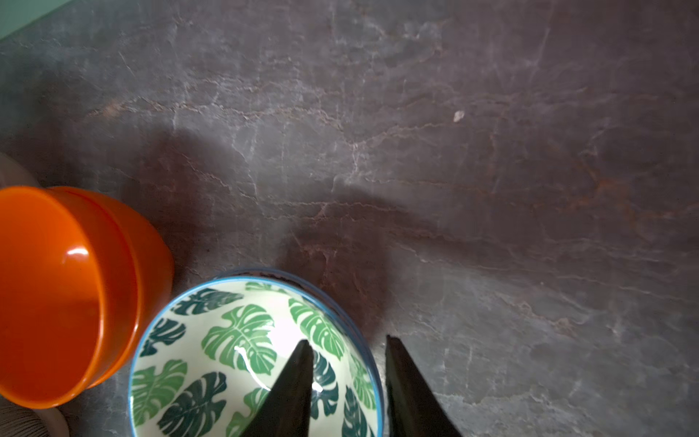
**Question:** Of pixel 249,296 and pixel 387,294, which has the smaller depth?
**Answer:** Pixel 249,296

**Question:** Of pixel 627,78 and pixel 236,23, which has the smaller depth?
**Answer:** Pixel 627,78

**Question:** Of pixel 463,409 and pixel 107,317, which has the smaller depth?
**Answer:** Pixel 107,317

